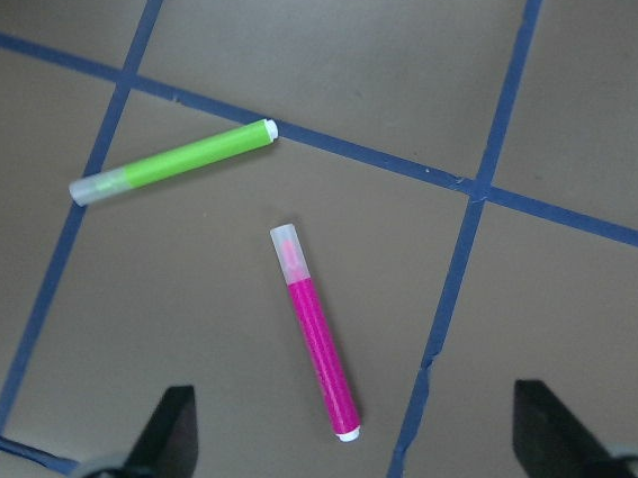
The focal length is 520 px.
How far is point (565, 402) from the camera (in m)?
0.314
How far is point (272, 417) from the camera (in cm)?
31.6
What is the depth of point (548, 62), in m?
0.338
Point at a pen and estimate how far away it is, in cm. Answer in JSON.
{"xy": [314, 326], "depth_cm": 31.4}
